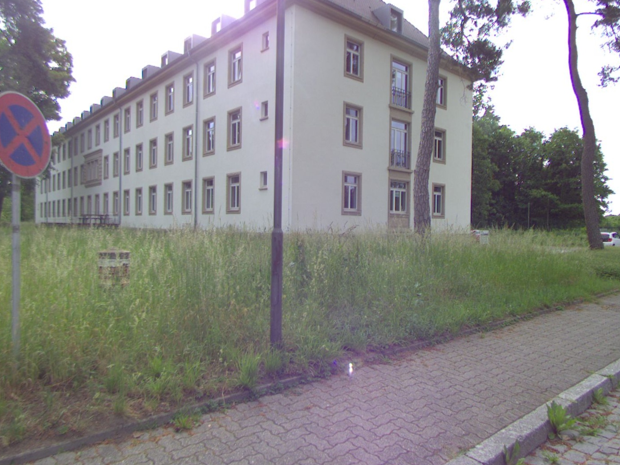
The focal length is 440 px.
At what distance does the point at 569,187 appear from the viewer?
218 ft

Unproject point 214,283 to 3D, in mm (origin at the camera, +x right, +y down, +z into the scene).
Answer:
(-1008, 514, 4625)

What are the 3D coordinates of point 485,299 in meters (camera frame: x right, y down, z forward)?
(2.67, 0.98, 6.84)

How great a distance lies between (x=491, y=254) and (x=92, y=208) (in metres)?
45.5

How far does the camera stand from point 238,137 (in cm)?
2497

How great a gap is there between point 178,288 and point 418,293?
2.90m

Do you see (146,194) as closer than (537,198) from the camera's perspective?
Yes

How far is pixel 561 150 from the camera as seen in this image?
219 feet

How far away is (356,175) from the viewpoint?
24.2m

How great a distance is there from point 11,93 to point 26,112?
15 cm

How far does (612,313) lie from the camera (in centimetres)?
760

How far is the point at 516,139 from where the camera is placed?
70.3m

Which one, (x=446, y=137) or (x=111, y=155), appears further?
(x=111, y=155)

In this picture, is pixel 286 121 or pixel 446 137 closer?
pixel 286 121

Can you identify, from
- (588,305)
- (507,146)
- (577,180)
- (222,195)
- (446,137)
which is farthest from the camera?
(507,146)

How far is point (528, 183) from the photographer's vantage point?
68.6m

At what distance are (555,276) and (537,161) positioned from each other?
66.2m

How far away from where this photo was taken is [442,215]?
29.5 metres

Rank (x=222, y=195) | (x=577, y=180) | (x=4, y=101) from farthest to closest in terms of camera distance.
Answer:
(x=577, y=180)
(x=222, y=195)
(x=4, y=101)

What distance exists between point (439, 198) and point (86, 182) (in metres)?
37.0

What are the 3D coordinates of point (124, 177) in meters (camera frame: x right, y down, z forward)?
(-16.35, -4.66, 38.38)

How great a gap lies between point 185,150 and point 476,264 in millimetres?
24697

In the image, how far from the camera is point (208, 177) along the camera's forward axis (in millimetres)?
26926
